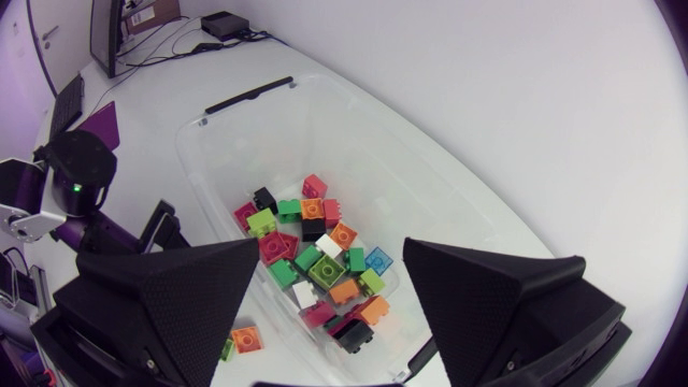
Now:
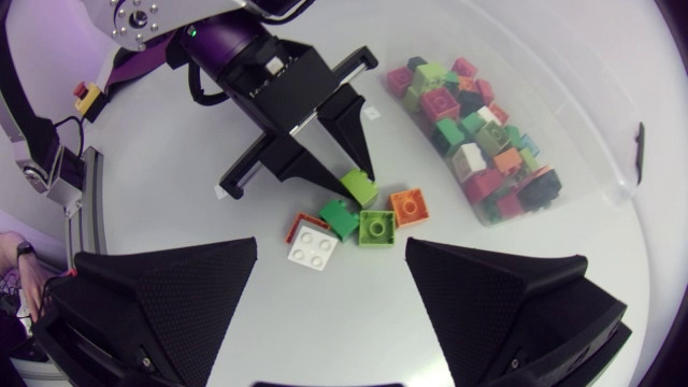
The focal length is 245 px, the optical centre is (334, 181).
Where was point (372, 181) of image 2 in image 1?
hidden
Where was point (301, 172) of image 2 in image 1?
hidden
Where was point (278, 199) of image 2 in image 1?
hidden
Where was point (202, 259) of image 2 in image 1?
on the gripper
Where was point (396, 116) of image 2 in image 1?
hidden
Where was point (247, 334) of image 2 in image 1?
out of view
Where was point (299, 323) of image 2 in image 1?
out of view
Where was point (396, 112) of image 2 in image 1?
hidden
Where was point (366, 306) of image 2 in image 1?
out of view
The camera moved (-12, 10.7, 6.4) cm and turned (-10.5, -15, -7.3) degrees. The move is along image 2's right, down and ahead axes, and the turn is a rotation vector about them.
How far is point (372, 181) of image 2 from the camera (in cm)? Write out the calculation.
Match in image 1: hidden, so can't triangulate
Depth by eye ≈ 22.5 cm
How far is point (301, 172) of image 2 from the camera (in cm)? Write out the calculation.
Match in image 1: hidden, so can't triangulate
Depth by eye ≈ 18.5 cm
